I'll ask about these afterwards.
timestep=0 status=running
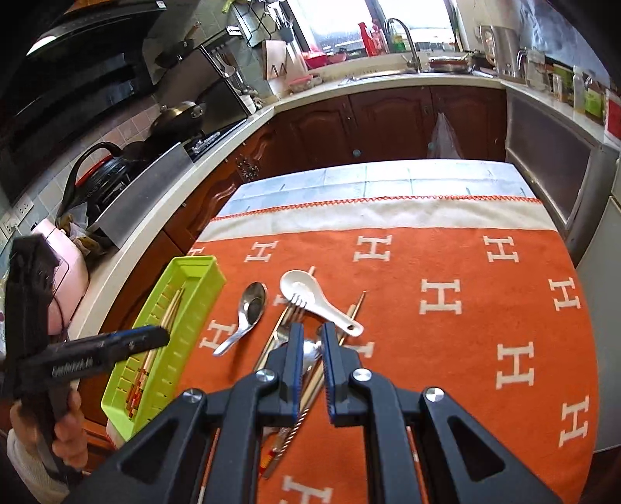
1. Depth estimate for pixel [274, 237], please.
37.7 centimetres
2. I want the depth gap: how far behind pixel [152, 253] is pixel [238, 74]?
44.4 centimetres
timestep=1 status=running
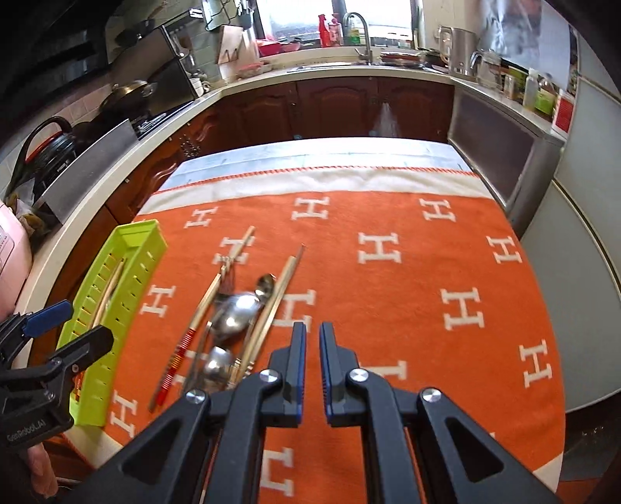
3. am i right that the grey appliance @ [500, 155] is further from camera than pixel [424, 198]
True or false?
true
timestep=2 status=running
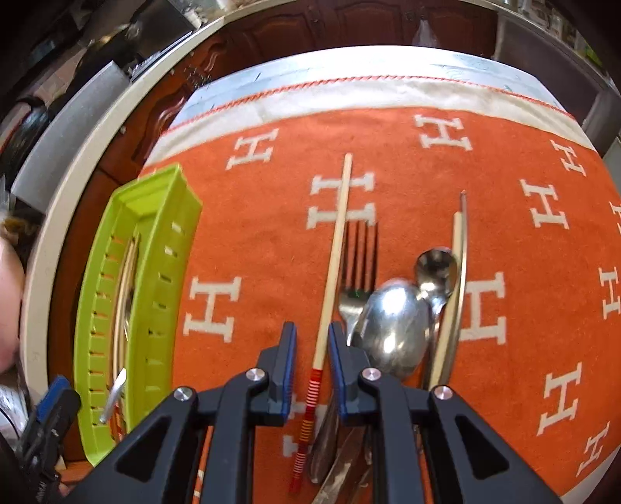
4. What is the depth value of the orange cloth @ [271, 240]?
15.9 centimetres
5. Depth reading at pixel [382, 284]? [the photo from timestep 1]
22.7 centimetres
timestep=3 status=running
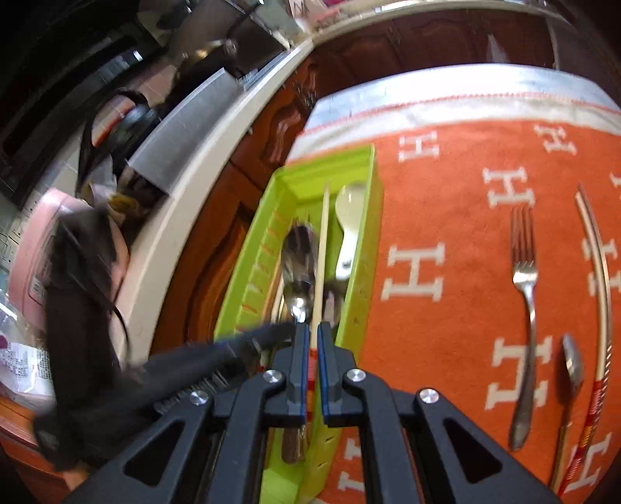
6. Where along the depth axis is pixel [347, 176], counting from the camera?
21.8 centimetres
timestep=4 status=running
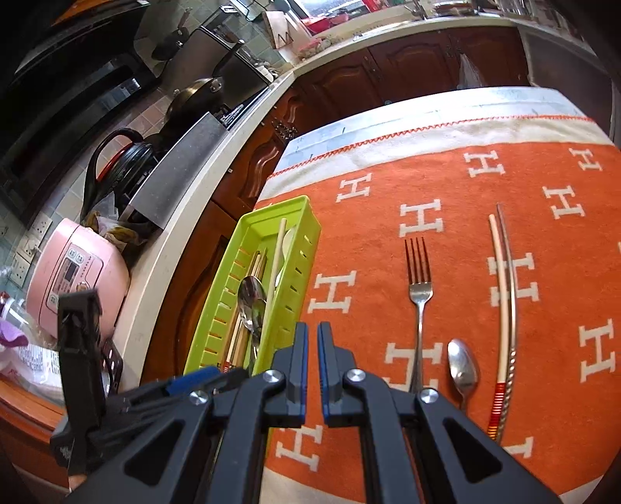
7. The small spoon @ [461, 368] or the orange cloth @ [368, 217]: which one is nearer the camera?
the small spoon
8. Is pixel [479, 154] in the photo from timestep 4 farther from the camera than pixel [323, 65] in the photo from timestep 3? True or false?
false
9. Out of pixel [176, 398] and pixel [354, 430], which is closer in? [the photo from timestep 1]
pixel [354, 430]
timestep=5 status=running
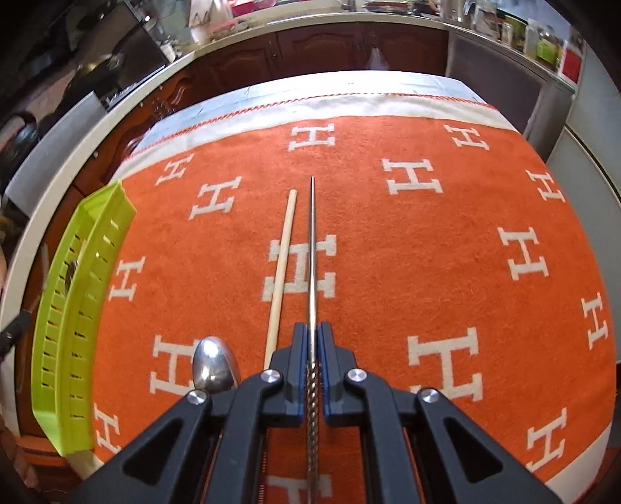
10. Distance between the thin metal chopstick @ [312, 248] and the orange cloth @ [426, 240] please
7.6 centimetres
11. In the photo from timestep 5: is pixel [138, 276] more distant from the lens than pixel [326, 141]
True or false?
false
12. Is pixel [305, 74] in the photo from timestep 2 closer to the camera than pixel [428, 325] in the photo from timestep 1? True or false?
false
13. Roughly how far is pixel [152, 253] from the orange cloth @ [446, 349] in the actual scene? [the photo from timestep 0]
56.2 centimetres
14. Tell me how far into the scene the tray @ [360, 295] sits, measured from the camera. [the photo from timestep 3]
15.0 centimetres
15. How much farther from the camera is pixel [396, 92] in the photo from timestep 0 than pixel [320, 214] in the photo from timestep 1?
44.4 centimetres
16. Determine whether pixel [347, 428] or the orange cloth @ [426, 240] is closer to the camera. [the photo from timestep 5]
pixel [347, 428]
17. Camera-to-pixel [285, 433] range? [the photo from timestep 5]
10.6 centimetres
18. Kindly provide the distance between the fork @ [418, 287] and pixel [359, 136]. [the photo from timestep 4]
30.0 centimetres
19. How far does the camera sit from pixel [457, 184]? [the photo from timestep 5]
16.2 centimetres
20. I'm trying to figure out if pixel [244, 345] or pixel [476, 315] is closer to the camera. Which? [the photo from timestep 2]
pixel [476, 315]
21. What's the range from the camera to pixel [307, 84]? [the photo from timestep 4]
82.8 centimetres
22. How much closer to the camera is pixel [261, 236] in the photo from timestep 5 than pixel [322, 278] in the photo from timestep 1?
7.3 centimetres
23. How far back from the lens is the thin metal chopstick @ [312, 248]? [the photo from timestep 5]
15.1 centimetres
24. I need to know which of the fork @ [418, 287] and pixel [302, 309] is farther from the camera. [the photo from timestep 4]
pixel [302, 309]
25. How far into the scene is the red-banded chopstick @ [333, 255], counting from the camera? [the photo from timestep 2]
14.4 centimetres
